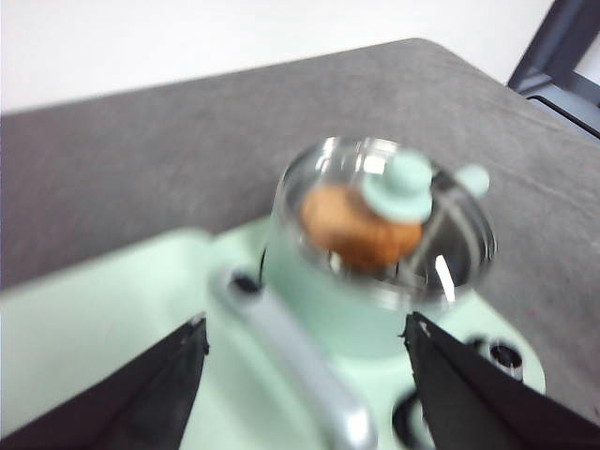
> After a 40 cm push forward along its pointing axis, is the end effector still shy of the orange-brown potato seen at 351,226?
No.
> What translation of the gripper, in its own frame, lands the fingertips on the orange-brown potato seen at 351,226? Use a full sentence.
The gripper should go 3 cm to the right, 4 cm down and 18 cm forward.
